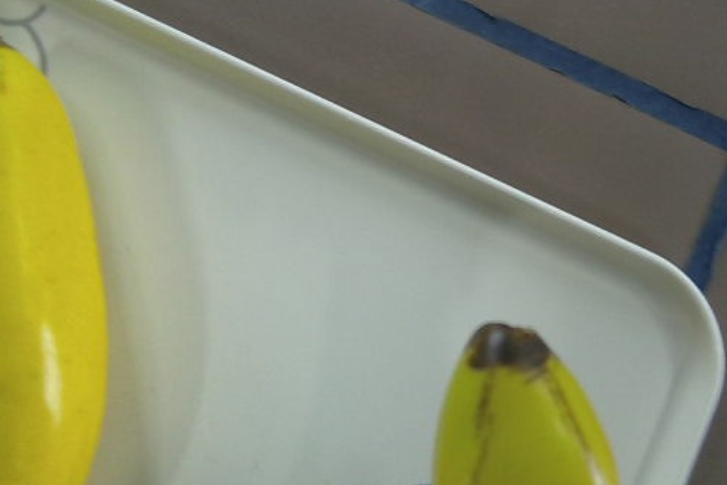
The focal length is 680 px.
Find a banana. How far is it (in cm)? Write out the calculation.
Location: (520, 444)
Edge pixels: (441, 416), (595, 416)
Span in pixels = 595 − 441 = 154 px
Actual span ≈ 3.5 cm
Depth = focal length × actual span ÷ span in pixels = 680 × 3.5 ÷ 154 = 15.5 cm
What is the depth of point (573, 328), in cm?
22.9
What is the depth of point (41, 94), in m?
0.218
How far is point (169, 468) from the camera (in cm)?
22.7
